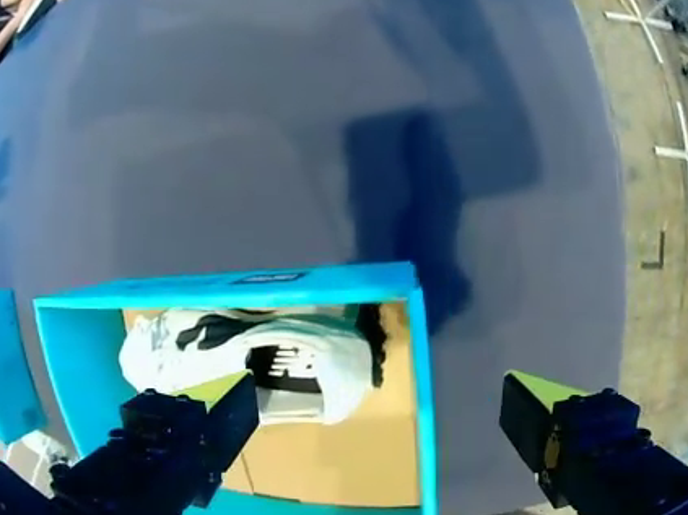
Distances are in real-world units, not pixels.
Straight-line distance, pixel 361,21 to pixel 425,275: 274 millimetres.
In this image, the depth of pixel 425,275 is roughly 312 millimetres.
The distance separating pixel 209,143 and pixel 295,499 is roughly 432 millimetres.
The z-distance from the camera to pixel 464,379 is 312 millimetres.
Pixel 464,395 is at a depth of 313 millimetres.
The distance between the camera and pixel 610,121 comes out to 264 millimetres.
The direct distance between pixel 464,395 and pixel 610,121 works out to 334 millimetres.
